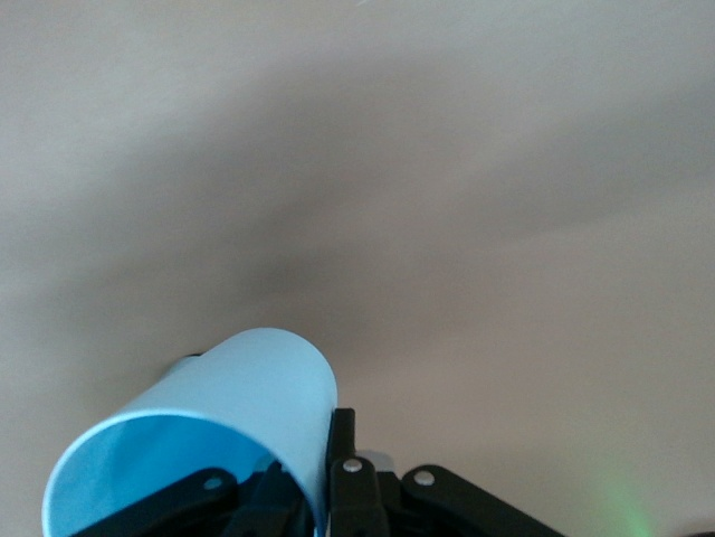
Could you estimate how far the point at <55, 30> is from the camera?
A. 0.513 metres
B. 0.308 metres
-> B
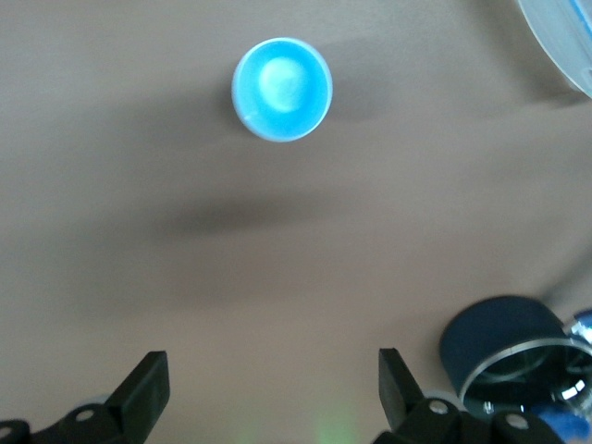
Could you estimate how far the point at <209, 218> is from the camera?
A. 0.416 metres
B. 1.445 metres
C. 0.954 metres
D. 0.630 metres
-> A
